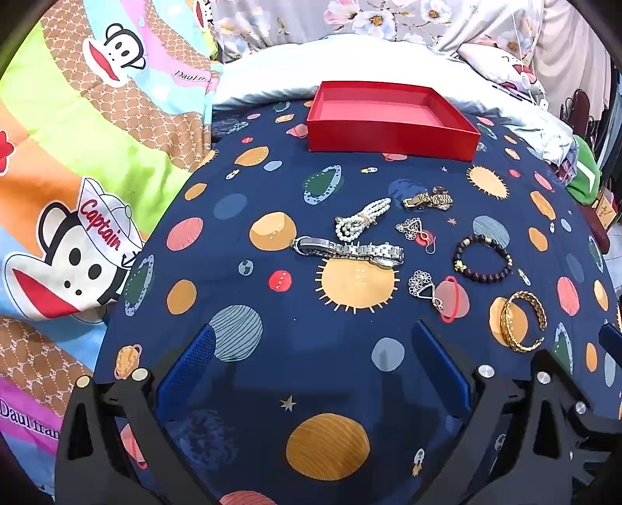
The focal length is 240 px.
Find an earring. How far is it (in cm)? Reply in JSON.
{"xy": [426, 288], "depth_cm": 18.0}
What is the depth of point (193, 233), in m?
0.243
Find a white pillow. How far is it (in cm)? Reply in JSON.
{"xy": [272, 74], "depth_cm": 51.6}
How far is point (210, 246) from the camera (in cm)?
22.8
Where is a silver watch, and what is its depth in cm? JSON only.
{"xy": [350, 251], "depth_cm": 20.5}
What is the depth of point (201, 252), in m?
0.225
